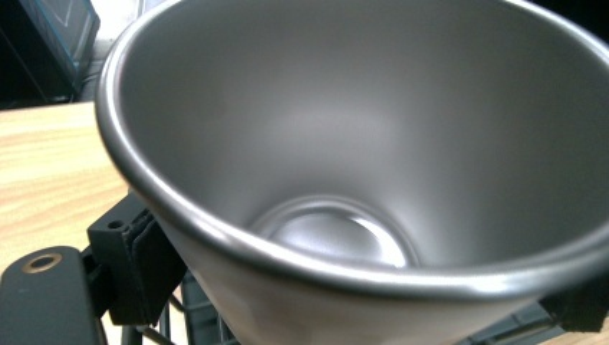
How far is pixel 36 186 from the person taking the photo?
23.6 centimetres

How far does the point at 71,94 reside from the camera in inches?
42.78

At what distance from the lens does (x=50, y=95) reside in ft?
3.447

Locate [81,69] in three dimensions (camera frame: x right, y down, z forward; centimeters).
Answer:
(-86.0, -39.6, 118.9)

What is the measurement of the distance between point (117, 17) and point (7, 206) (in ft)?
5.676

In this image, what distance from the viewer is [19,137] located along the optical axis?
266 millimetres

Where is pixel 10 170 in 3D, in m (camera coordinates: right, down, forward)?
(-0.232, -0.002, 0.245)

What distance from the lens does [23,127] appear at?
10.82 inches

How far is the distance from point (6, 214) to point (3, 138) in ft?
0.284

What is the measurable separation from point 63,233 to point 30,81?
1.055m

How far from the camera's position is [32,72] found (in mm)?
986

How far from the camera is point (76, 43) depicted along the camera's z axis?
1211 mm

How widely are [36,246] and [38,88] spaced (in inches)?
42.08

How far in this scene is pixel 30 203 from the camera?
22.7cm
